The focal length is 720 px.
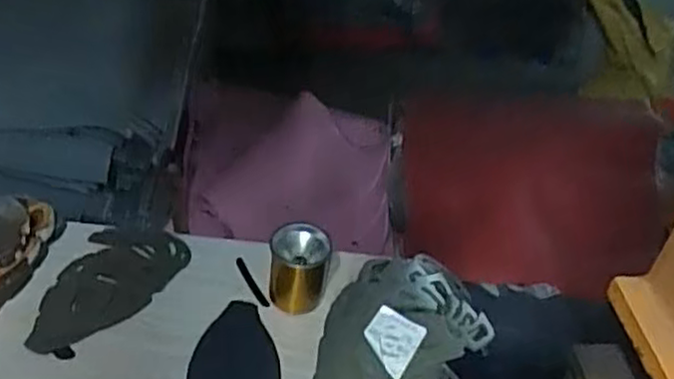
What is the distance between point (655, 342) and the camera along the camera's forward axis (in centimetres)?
63.6

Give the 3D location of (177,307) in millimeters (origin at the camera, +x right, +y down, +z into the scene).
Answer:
(-201, 150, 909)

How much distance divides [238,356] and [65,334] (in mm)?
207

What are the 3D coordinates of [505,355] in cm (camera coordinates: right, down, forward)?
(37.4, 36.8, 162.1)

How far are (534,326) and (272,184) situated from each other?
70.7 centimetres

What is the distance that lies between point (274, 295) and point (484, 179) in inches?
42.51

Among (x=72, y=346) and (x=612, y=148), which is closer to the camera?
(x=72, y=346)

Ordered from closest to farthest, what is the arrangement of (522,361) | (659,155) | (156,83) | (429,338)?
(429,338) < (156,83) < (522,361) < (659,155)

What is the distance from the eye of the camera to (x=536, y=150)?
73.43 inches

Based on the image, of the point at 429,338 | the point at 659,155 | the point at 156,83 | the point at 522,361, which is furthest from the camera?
the point at 659,155

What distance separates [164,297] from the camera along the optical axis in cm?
92.3

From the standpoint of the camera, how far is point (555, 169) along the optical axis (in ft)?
6.04

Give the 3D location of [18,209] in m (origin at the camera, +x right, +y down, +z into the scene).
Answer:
(-0.410, 0.026, 0.915)

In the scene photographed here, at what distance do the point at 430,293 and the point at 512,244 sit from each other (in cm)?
115.4

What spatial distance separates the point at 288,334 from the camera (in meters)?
0.89

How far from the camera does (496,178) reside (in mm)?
1878

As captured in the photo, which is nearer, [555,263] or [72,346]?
[72,346]

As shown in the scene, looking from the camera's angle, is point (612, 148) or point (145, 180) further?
point (612, 148)

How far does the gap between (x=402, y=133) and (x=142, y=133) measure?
74.4cm

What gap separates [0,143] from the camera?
60.95 inches

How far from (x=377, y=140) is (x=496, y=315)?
710 millimetres

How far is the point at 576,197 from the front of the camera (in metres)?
1.82

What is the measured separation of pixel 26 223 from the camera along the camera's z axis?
2.924 feet
